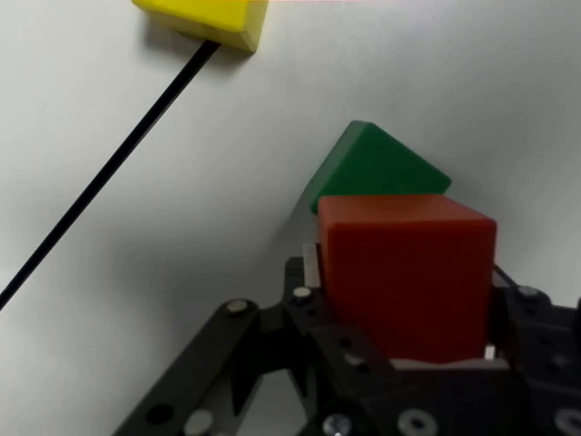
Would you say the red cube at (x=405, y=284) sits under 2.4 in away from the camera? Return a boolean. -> False
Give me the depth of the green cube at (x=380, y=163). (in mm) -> 188
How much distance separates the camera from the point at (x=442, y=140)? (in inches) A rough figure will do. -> 9
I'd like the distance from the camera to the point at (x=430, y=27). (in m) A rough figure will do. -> 0.22
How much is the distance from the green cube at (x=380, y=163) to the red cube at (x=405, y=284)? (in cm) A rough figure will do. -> 7
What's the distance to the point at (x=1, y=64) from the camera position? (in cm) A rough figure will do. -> 23
